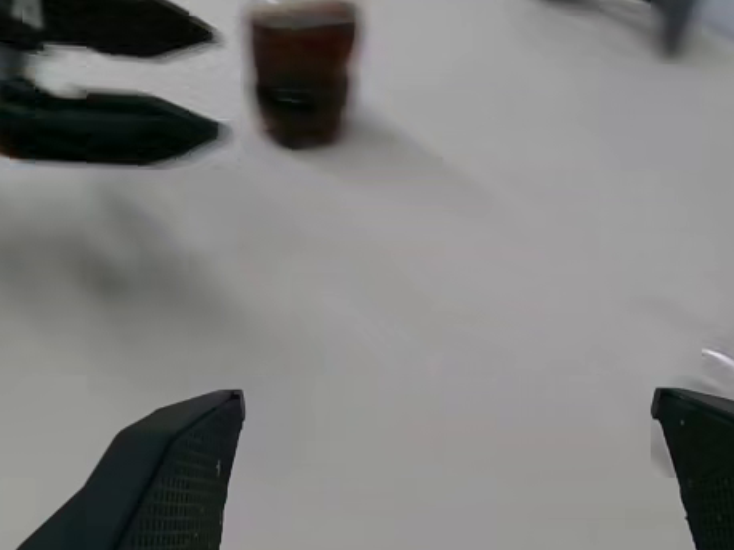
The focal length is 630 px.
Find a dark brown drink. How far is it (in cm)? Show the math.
Position in the image: (303, 44)
Edges: (302, 5), (313, 144)
Size in the image = √((313 − 302)² + (144 − 5)²) = 139 px
Actual size ≈ 7.5 cm
Distance from the camera = focal length × actual size ÷ size in the image = 630 × 7.5 ÷ 139 = 34.0 cm
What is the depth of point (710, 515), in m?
0.09
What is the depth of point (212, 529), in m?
0.09
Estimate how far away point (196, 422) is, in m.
0.08
